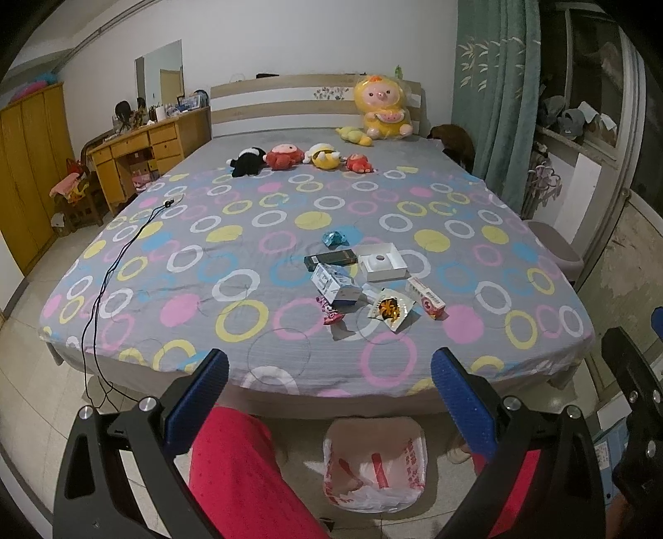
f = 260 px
viewer distance to the torn snack packet near (x=390, y=309): 46.5 cm.
the pink wrapper near (x=330, y=313) vs the open white box near (x=382, y=262) farther: The open white box.
depth to the blue wrapper near (x=334, y=237): 64.1 cm.
dist the bed near (x=174, y=290) to the bag-lined bin near (x=375, y=464): 74.0 cm.
greater camera distance (the bag-lined bin near (x=375, y=464), the bed near (x=174, y=290)): The bag-lined bin.
the spot at pixel (x=356, y=69) vs the spot at pixel (x=290, y=338) farther: The spot at pixel (x=356, y=69).
which farther the spot at pixel (x=392, y=84) vs the spot at pixel (x=301, y=309): The spot at pixel (x=392, y=84).
the red-white box near (x=427, y=297) distance from viewpoint: 47.5 cm.
